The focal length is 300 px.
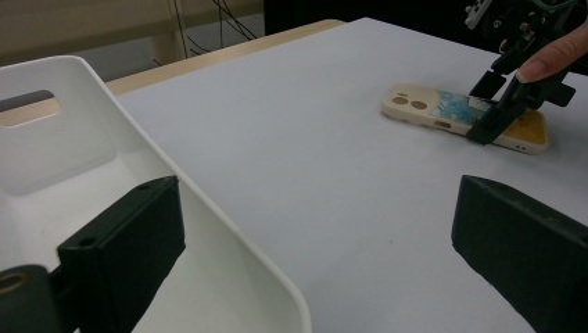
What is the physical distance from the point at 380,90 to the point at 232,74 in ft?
0.687

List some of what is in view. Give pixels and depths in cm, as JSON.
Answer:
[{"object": "bin wall", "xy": [229, 255], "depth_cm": 13.9}, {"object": "phone case", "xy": [422, 106], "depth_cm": 35.2}]

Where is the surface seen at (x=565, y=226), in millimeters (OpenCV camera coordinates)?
(57, 13, 63)

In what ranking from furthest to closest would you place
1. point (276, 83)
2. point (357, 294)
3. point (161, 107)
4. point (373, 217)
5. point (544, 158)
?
point (276, 83) → point (161, 107) → point (544, 158) → point (373, 217) → point (357, 294)

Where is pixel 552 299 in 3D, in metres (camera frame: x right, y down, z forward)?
(0.055, 0.028, 0.064)

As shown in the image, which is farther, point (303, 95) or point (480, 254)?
point (303, 95)

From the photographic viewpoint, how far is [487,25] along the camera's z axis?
27.9cm

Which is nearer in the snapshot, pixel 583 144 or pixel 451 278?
pixel 451 278

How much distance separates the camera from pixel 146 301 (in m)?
0.074

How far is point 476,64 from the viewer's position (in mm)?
466

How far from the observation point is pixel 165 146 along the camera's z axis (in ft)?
1.003

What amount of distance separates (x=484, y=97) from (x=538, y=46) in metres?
0.093

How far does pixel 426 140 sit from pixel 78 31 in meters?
1.615

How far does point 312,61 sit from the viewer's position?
46.9 cm

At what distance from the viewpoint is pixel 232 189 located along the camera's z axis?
26.3 centimetres

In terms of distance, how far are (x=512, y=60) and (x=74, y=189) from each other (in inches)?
17.53

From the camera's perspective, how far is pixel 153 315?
0.183m

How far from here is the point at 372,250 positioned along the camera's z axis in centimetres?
21.9
